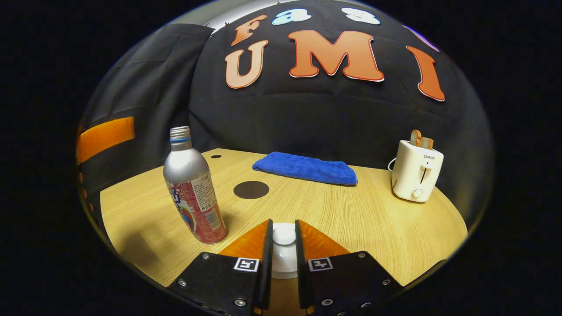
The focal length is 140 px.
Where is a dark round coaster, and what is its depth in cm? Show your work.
Pixel: (251, 189)
Endpoints: (233, 190), (269, 190)
Span in pixels = 269 - 233 = 36 px
Physical span ≈ 9.7 cm
Distance = focal length × physical span / span in pixels = 140 × 9.7 / 36 = 37.7 cm
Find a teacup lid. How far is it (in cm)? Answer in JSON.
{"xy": [284, 235], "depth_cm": 11.8}
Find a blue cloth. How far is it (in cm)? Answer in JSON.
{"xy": [307, 169], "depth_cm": 45.8}
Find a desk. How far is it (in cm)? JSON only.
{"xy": [373, 219], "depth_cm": 22.2}
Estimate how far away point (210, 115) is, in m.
0.760
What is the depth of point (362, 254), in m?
0.064
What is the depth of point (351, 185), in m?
0.380
